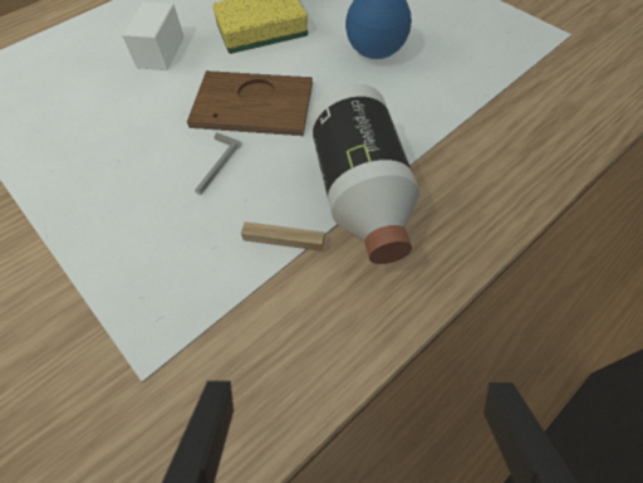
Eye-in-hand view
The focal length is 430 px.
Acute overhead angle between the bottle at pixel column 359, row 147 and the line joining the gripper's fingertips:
79°
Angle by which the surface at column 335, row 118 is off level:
31°
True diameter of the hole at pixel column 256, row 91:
4 cm
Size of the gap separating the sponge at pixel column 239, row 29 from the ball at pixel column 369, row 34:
5 cm
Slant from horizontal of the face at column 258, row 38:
89°
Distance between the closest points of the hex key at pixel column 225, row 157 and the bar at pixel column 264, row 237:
5 cm
